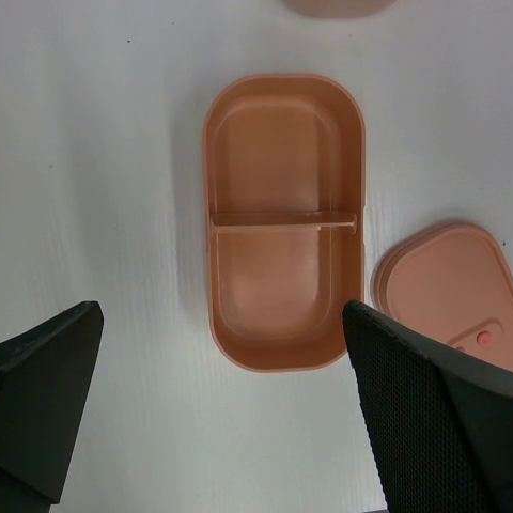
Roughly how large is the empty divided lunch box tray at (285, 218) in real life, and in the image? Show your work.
Actual size ≈ 19.2 cm
Edge pixels: (284, 74), (284, 371)
Apparent size = 371 − 74 = 297 px
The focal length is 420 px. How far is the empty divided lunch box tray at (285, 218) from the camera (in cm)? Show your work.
Depth = focal length × actual size / apparent size = 420 × 19.2 / 297 = 27.2 cm
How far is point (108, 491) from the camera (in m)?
0.324
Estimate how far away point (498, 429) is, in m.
0.064
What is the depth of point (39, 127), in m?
0.286
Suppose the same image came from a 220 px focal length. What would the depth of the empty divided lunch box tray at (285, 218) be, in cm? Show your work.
Depth = focal length × actual size / apparent size = 220 × 19.2 / 297 = 14.2 cm
